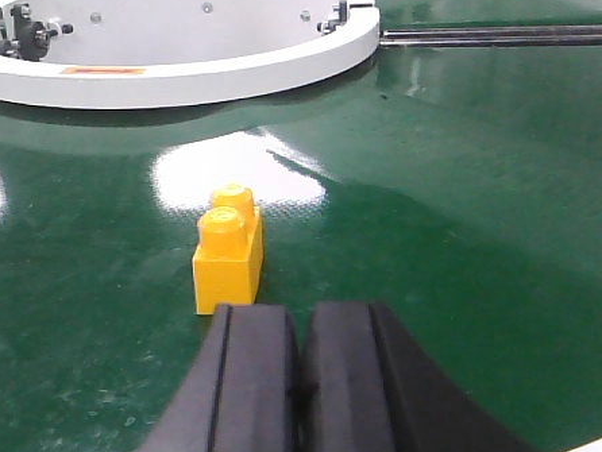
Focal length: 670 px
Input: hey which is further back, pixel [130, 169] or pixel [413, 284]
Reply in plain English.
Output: Pixel [130, 169] is further.
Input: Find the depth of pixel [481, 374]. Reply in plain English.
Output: About 34.9 centimetres.
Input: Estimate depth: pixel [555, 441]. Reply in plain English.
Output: Pixel [555, 441] sits about 31.4 centimetres away.
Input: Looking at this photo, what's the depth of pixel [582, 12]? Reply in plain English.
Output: Pixel [582, 12] sits about 102.5 centimetres away.
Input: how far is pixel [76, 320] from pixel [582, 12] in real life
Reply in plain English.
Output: Around 93.3 centimetres, point to point.
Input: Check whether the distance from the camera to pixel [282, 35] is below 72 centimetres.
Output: No.
